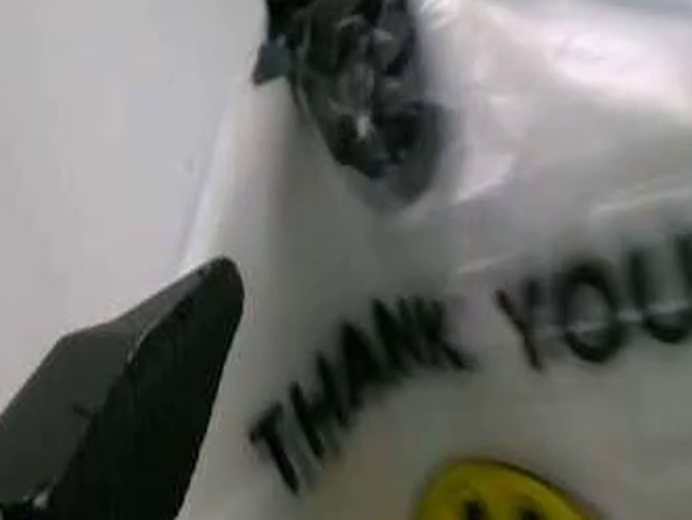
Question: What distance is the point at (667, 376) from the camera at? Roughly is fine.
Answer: 9 in

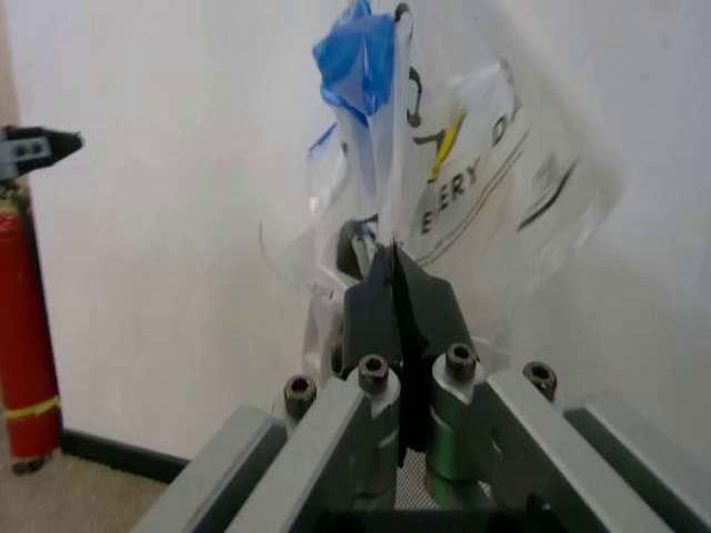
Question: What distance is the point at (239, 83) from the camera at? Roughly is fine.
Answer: 23 in

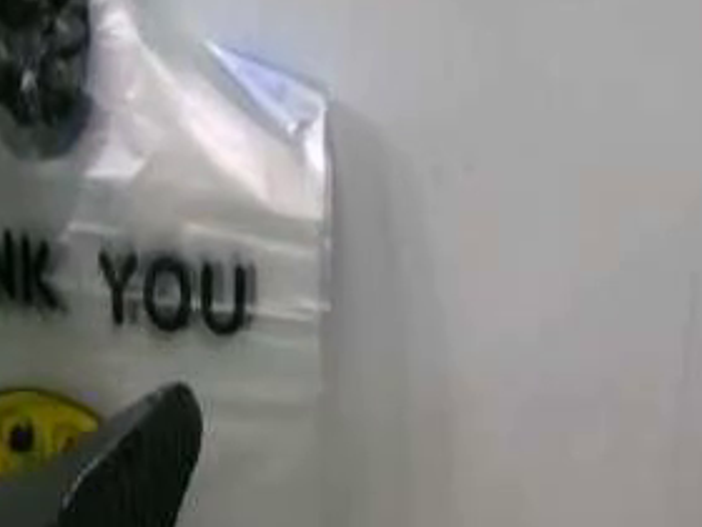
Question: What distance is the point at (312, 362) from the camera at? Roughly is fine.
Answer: 18 in

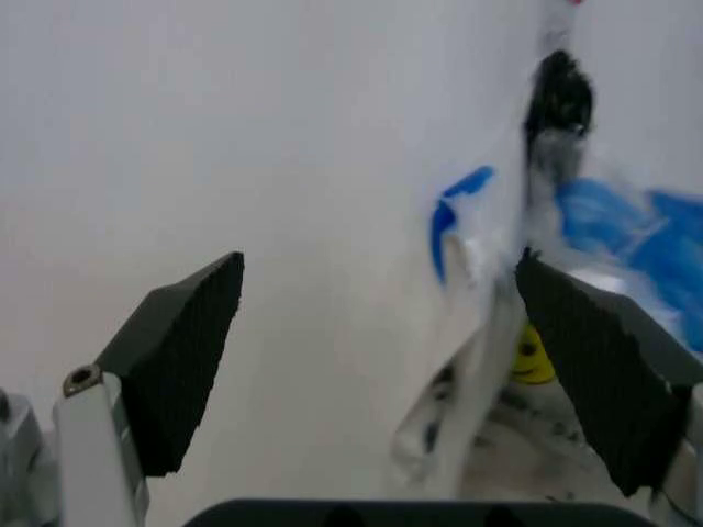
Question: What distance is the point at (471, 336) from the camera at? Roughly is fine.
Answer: 15 in

